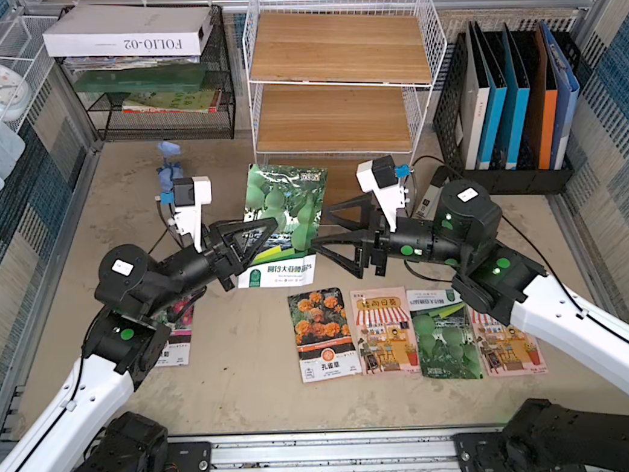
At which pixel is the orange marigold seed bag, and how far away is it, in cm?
(325, 339), 88.0 cm
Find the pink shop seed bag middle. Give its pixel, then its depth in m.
(386, 342), 0.878 m
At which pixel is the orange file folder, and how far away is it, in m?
(547, 136), 0.971 m
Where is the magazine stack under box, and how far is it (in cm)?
(77, 64), 80.0 cm
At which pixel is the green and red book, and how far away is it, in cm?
(207, 103), 103.1 cm
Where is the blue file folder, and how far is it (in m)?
(566, 87), 0.886 m
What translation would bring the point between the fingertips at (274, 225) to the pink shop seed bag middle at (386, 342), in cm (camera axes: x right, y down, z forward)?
20.3, 25.0, 24.4
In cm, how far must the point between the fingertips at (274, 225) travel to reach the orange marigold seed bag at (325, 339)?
35.8
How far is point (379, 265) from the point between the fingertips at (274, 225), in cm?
15.1
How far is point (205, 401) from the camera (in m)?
0.816
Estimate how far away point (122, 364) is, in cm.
52.3
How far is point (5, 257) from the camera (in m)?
0.898
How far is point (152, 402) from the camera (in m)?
0.817
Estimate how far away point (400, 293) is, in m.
0.947
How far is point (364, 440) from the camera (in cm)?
78.7
